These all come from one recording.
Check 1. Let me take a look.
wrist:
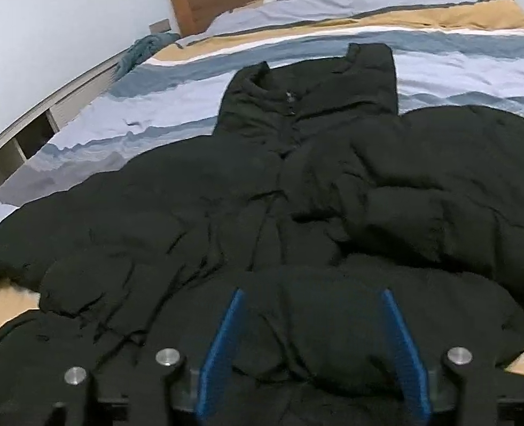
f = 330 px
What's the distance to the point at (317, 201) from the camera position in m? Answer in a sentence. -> The point at (317, 201) is at a depth of 0.297 metres.
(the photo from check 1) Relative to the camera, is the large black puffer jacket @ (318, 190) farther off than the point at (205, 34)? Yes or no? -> No.
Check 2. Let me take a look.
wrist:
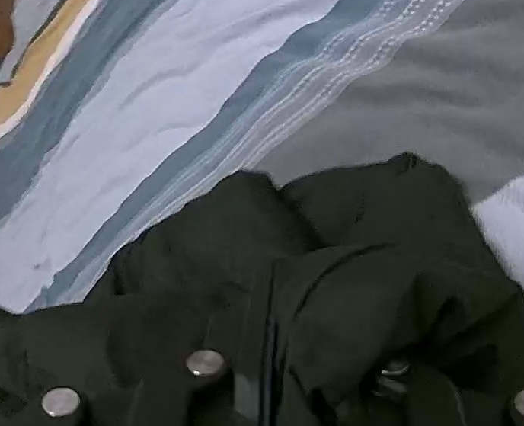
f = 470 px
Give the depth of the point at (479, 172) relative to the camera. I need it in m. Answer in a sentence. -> The depth of the point at (479, 172) is 0.301 metres.
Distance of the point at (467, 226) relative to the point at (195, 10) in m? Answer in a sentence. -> distance from the point at (195, 10) to the point at (467, 226) is roughly 0.539 metres
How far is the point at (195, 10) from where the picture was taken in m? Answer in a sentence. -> From where the picture was taken, the point at (195, 10) is about 0.653 metres away.
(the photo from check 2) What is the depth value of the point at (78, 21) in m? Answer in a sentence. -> The point at (78, 21) appears at a camera distance of 1.081 metres.
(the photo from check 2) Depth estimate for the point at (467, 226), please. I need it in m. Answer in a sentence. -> The point at (467, 226) sits 0.282 metres from the camera.
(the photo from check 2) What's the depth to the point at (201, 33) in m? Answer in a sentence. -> The point at (201, 33) sits 0.619 metres from the camera.
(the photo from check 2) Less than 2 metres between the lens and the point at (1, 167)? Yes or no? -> Yes.
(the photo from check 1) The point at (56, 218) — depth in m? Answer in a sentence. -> The point at (56, 218) appears at a camera distance of 0.423 metres.
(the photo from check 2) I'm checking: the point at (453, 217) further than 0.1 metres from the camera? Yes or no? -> Yes.
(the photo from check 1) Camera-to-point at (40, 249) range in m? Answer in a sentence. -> The point at (40, 249) has a depth from the camera of 0.373 metres.
